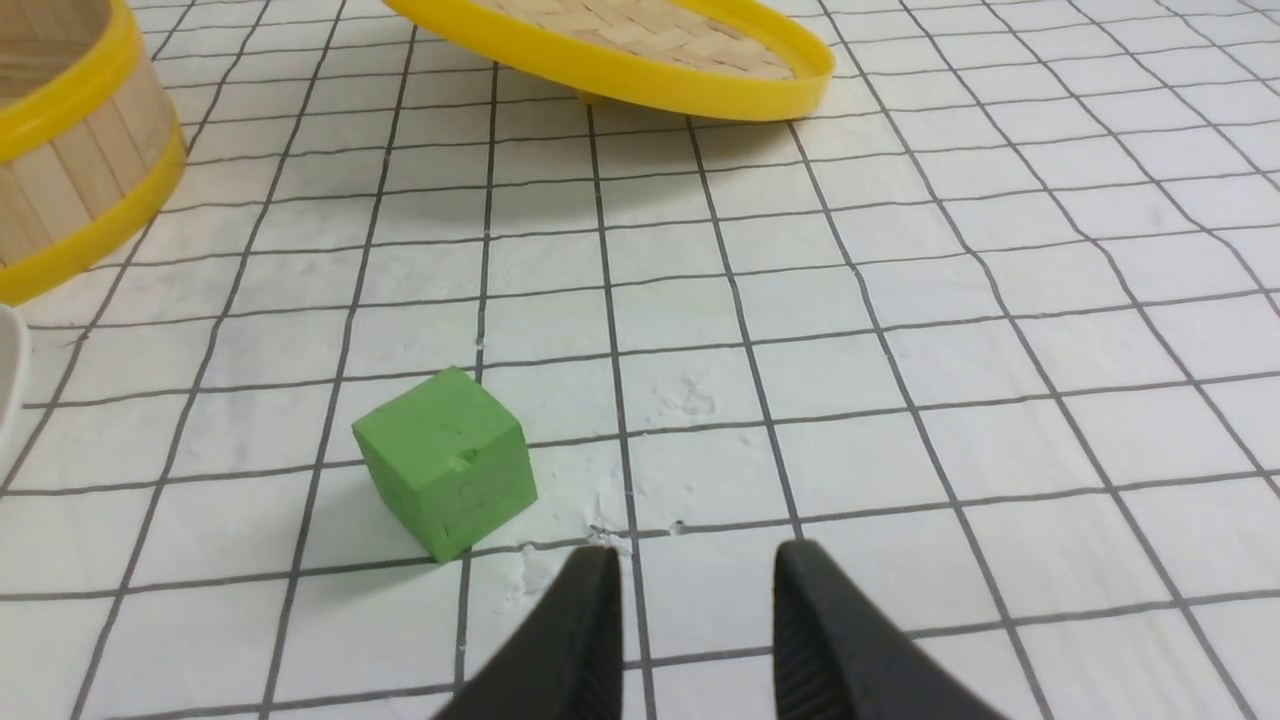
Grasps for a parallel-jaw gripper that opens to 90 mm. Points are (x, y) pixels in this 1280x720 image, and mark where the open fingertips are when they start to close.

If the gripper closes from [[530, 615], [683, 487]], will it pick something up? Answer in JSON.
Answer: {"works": false, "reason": "misses"}

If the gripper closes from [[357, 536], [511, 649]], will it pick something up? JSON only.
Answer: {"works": false, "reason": "slips"}

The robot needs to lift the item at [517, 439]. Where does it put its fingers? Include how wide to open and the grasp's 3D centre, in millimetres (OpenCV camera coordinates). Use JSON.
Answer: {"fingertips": [[366, 541], [530, 433]], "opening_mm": 57, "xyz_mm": [-60, 31, 266]}

